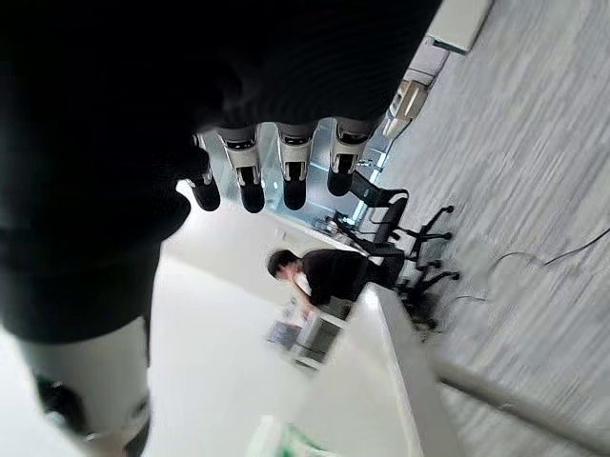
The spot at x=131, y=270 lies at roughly 5.3 cm from the camera.
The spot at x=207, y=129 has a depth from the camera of 6.3 cm.
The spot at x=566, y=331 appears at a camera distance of 98.9 cm.
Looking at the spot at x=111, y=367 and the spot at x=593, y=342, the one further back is the spot at x=593, y=342.
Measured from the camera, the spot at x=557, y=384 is 94.8 cm away.
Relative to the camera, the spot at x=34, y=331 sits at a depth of 4.8 cm.
